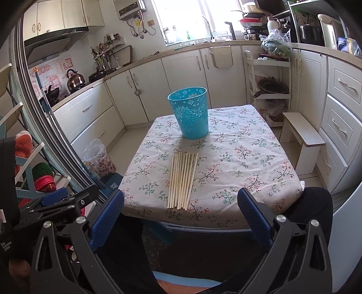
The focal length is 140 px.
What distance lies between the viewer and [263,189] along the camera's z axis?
26.7 cm

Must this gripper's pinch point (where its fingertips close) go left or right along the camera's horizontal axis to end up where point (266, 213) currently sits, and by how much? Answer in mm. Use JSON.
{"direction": "right", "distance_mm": 56}

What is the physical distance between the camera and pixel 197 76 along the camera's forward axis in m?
1.152

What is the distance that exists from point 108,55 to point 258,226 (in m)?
2.267

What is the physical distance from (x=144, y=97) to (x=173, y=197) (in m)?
1.335

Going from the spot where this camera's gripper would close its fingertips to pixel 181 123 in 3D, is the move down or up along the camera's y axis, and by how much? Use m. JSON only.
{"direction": "up", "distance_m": 0.132}

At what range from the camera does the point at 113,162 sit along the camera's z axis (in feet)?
4.197

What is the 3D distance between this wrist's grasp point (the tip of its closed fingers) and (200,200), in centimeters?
19.1

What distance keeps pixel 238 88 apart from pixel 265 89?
28.9cm

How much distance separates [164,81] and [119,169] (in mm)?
941

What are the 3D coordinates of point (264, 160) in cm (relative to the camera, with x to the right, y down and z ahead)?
(22.9, 2.6, 33.2)

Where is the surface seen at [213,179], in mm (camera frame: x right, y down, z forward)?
(81, 70, 343)

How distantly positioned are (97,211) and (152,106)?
1506mm

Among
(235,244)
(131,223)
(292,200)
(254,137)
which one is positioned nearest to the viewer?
(292,200)

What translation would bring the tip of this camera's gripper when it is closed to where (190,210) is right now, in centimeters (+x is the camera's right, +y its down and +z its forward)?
(2.0, 9.4, 15.9)

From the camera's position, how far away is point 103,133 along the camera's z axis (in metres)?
1.356

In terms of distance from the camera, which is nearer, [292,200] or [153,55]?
[292,200]

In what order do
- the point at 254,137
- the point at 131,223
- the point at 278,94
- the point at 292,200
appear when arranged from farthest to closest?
the point at 278,94, the point at 254,137, the point at 131,223, the point at 292,200

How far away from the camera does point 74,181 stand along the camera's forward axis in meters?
0.556

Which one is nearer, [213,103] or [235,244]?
[235,244]

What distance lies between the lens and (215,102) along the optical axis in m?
1.293

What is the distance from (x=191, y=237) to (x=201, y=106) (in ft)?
1.995

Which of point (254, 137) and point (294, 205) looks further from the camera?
point (254, 137)

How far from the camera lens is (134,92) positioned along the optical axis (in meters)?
1.366

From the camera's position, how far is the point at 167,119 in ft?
2.207

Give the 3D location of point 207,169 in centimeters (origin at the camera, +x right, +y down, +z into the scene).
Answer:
(7.2, 4.9, 37.3)

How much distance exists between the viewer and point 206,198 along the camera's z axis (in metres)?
0.301
